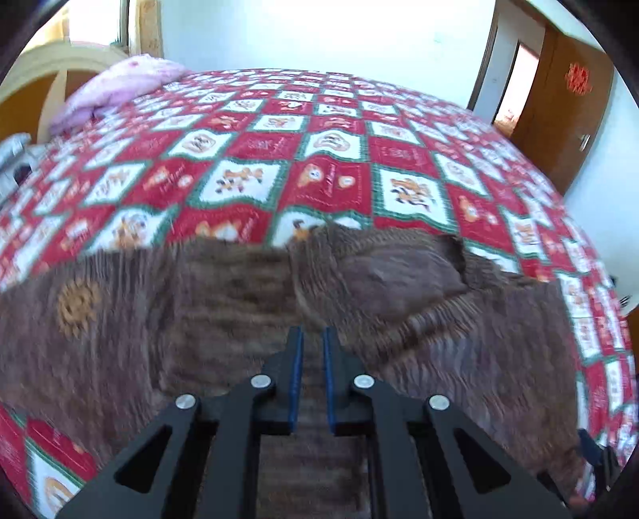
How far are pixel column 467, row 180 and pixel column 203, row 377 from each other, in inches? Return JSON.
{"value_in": 14.8}
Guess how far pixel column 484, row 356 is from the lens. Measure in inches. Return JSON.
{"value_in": 4.9}
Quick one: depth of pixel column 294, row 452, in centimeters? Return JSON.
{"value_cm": 9.4}
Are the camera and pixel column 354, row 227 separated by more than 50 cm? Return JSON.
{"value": false}
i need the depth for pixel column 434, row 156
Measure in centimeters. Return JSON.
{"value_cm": 30.2}
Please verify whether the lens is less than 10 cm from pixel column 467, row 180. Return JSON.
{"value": false}
